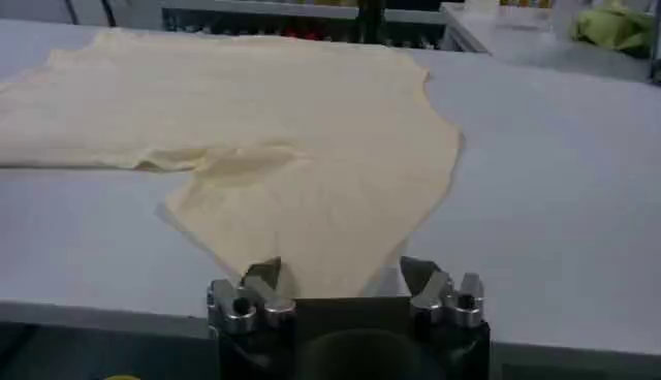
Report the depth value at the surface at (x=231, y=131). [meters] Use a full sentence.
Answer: Along the camera's viewing axis, the surface at (x=231, y=131) is 0.366 meters out.
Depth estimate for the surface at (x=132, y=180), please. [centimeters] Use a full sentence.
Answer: In this image, the depth of the surface at (x=132, y=180) is roughly 29.2 centimeters.
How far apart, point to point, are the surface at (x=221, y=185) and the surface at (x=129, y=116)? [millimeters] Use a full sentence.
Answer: The segment joining the surface at (x=221, y=185) and the surface at (x=129, y=116) has a length of 177 millimeters.
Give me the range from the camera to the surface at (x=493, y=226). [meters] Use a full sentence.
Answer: The distance between the lens and the surface at (x=493, y=226) is 0.273 meters.
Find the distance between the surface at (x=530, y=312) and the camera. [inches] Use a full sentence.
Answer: Seen from the camera, the surface at (x=530, y=312) lies at a depth of 8.4 inches.
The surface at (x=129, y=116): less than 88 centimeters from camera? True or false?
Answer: True.
